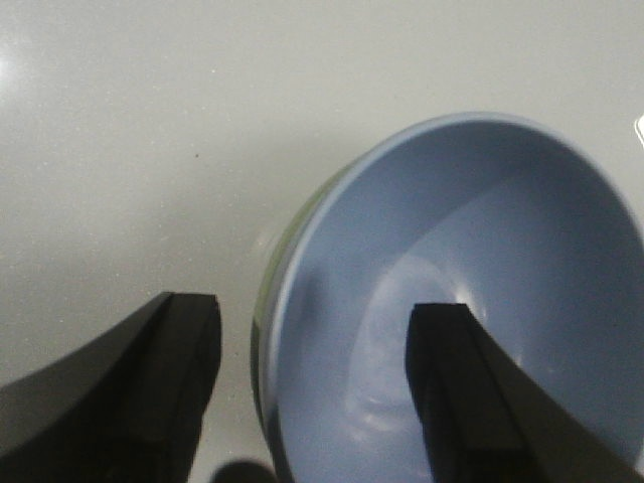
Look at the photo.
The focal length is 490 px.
(1) How far back from the lens is the surface at 301,37? Use cm. Answer in JSON.
Solution: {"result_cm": 21.3}
(2) If I'm looking through this camera, how far away is the surface at 364,342? Use cm. Answer in JSON.
Solution: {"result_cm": 19.2}
(3) From the camera, how far is the surface at 175,251? Use cm. Answer in JSON.
Solution: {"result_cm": 19.7}
(4) What's the camera depth reading for the surface at 362,287? Use cm. Answer in JSON.
Solution: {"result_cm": 19.3}
(5) Depth reading at the surface at 603,191? Use cm. Answer in JSON.
Solution: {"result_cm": 20.9}
(6) Please tell me the depth of the surface at 123,201 as seen from the camera. Use cm. Answer in JSON.
Solution: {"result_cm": 19.4}
